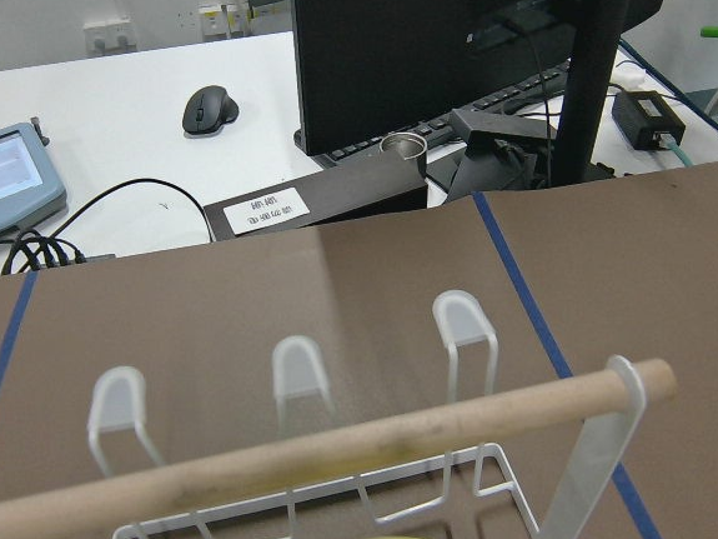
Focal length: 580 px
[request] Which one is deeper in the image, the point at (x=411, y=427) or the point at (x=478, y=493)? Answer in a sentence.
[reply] The point at (x=478, y=493) lies farther out.
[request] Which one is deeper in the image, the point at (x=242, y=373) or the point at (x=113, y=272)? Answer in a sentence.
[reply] The point at (x=113, y=272) lies farther out.
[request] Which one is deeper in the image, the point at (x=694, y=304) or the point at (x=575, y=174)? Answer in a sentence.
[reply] The point at (x=575, y=174) lies farther out.
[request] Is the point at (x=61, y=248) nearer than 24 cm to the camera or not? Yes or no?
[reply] no
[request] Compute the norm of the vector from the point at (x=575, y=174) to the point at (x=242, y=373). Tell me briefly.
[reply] Looks like 41.1 cm.
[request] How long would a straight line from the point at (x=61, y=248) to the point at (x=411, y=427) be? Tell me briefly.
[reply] Somewhere around 52.0 cm.
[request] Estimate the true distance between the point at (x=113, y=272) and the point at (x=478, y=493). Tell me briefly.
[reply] Around 34.3 cm, point to point.
